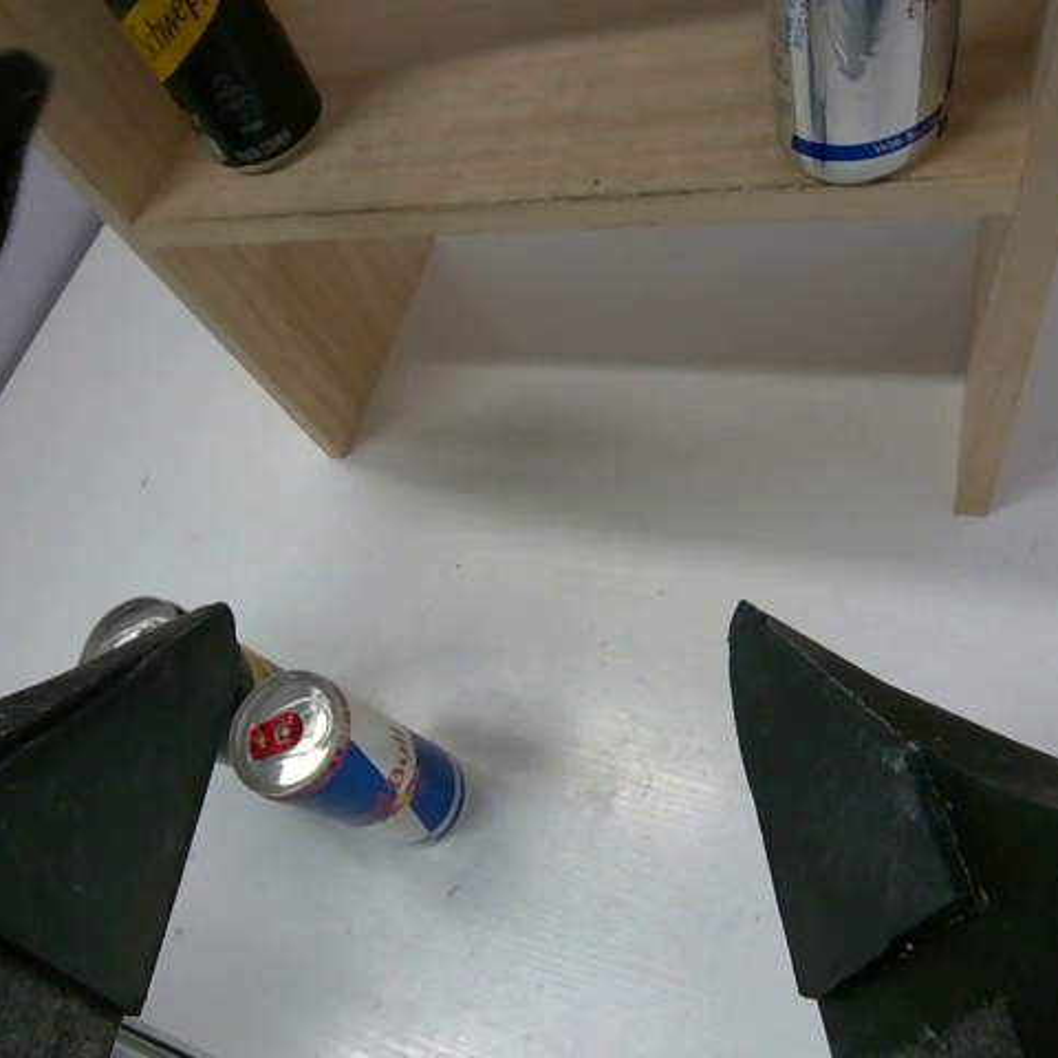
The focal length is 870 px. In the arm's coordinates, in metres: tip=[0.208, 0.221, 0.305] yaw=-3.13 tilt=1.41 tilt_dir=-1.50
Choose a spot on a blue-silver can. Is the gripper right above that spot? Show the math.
Blue-silver can: at (307, 748)
Spot straight below the gripper: (737, 869)
Offset right in the image ~ -0.143 m
Offset up in the image ~ 0.034 m
Image right, in the arm's axes = (cos(yaw), sin(yaw)) = (cos(-3.13), sin(-3.13)) = (-1.000, -0.012)
Image up, in the arm's axes = (-sin(yaw), cos(yaw)) = (0.012, -1.000)
Move = offset right * image right + offset up * image up = -0.143 * (-1.000, -0.012) + 0.034 * (0.012, -1.000) = (0.143, -0.032) m
Target = tip + move = (0.208, 0.221) + (0.143, -0.032) = (0.351, 0.189) m
Distance to move = sqrt(0.143**2 + (-0.032)**2) = 0.147 m
Lined up (within 0.02 m)? 0.147 >= 0.02, so no
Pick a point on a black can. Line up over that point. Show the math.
Black can: at (223, 60)
Spot straight below the gripper: (737, 869)
Offset right in the image ~ -0.126 m
Offset up in the image ~ 0.271 m
Image right, in the arm's axes = (cos(yaw), sin(yaw)) = (cos(-3.13), sin(-3.13)) = (-1.000, -0.012)
Image up, in the arm's axes = (-sin(yaw), cos(yaw)) = (0.012, -1.000)
Move = offset right * image right + offset up * image up = -0.126 * (-1.000, -0.012) + 0.271 * (0.012, -1.000) = (0.129, -0.269) m
Target = tip + move = (0.208, 0.221) + (0.129, -0.269) = (0.337, -0.048) m
Distance to move = sqrt(0.129**2 + (-0.269)**2) = 0.298 m
Already lined up (within 0.02 m)? 0.298 >= 0.02, so no
